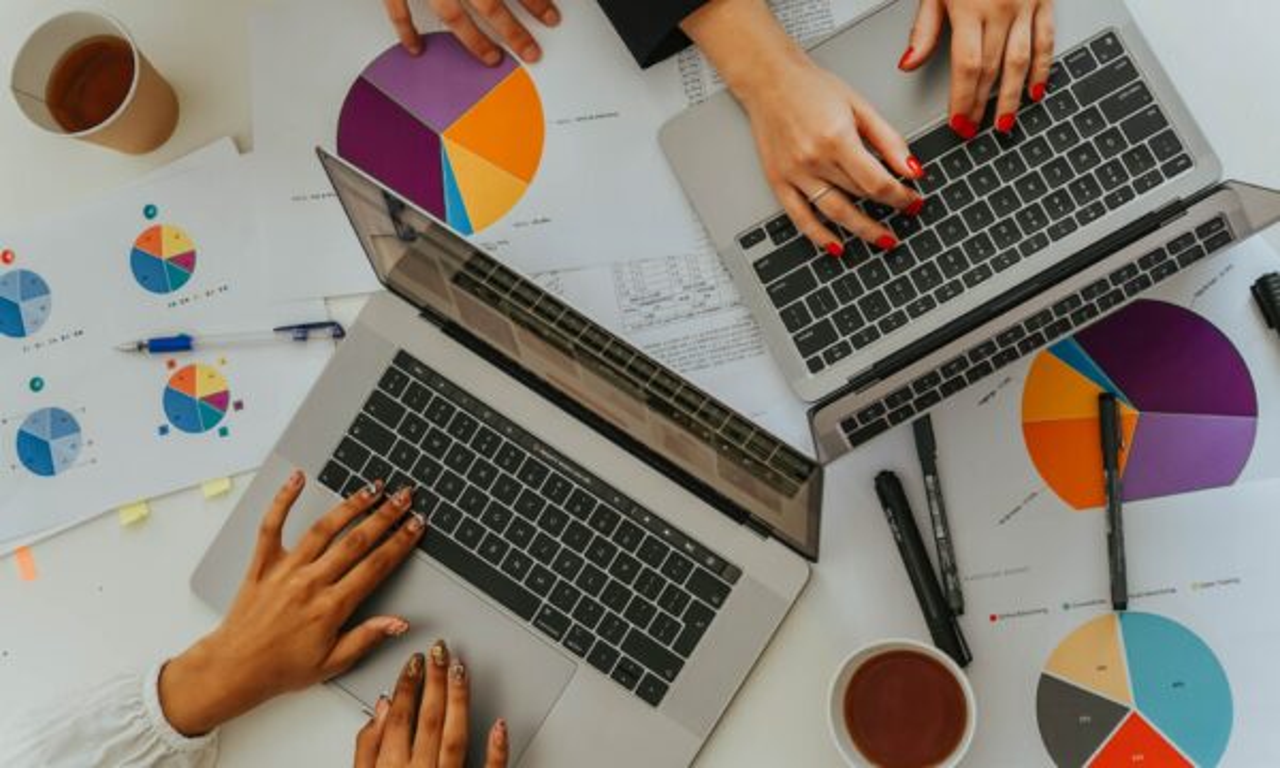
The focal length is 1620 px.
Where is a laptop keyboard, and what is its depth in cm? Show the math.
Pixel: (978, 208)
Opposite edges: (786, 323), (1153, 101)
Size in the image = sqrt((1153 - 786)^2 + (323 - 101)^2) = 429 px
Physical size: about 26.3 cm
Distance = focal length * physical size / size in the image = 1620 * 26.3 / 429 = 99.3 cm
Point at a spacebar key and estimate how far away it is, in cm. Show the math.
Pixel: (481, 574)
Opposite edges: (423, 536), (536, 611)
Size in the image = sqrt((536 - 423)^2 + (611 - 536)^2) = 136 px
Physical size: about 8.6 cm
Distance = focal length * physical size / size in the image = 1620 * 8.6 / 136 = 102.4 cm
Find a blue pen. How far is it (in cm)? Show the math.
Pixel: (235, 338)
Opposite edges: (116, 348), (344, 329)
Size in the image = sqrt((344 - 116)^2 + (348 - 329)^2) = 229 px
Physical size: about 15.3 cm
Distance = focal length * physical size / size in the image = 1620 * 15.3 / 229 = 108.2 cm
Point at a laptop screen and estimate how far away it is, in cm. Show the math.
Pixel: (585, 365)
Opposite edges: (321, 156), (816, 523)
Size in the image = sqrt((816 - 321)^2 + (523 - 156)^2) = 616 px
Physical size: about 37.8 cm
Distance = focal length * physical size / size in the image = 1620 * 37.8 / 616 = 99.4 cm
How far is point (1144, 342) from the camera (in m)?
1.027
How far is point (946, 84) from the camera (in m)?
1.014
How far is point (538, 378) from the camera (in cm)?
103.3
